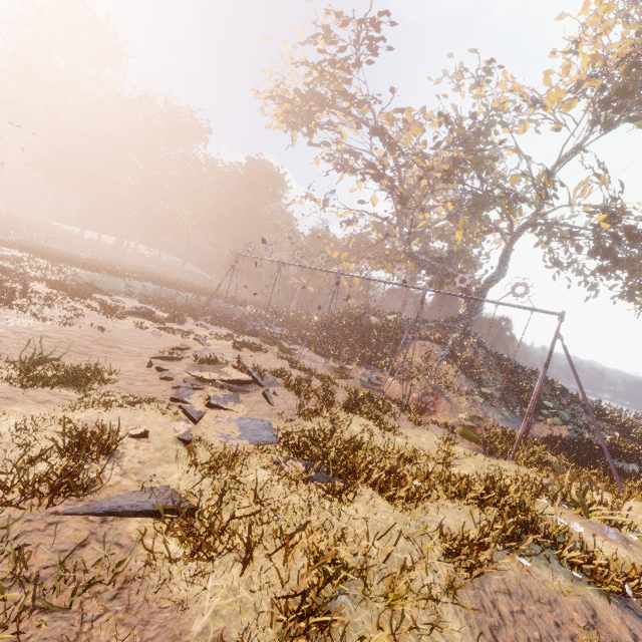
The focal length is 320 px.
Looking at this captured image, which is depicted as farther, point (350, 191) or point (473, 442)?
point (350, 191)

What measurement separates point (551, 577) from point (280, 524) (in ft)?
15.3

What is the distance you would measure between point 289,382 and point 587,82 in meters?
37.9

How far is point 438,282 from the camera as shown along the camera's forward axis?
120 feet

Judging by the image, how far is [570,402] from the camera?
79.3 ft

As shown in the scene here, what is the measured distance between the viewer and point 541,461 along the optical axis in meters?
13.8

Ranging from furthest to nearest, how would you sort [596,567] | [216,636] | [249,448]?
[249,448]
[596,567]
[216,636]

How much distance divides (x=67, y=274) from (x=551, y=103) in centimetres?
3960

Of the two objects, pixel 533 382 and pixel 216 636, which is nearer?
pixel 216 636

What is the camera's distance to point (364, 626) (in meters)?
3.49

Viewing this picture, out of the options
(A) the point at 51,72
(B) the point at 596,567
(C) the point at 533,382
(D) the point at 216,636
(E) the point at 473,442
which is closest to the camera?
(D) the point at 216,636

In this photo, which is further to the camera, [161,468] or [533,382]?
[533,382]

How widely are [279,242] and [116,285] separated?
42212 mm

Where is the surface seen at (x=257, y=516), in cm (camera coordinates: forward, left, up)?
(495, 98, -301)

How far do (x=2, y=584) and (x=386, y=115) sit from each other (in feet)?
97.2

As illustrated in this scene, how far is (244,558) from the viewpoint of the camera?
367 centimetres

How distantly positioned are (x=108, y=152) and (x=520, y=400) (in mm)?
74664

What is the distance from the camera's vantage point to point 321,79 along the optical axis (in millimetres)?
24219

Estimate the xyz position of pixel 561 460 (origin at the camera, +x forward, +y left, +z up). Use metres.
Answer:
(8.31, -6.22, -3.62)

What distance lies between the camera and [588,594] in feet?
17.2

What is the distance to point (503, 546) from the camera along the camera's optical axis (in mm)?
5656

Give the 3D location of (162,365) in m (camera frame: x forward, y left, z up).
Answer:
(11.20, 5.55, -1.56)

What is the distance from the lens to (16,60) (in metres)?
47.1
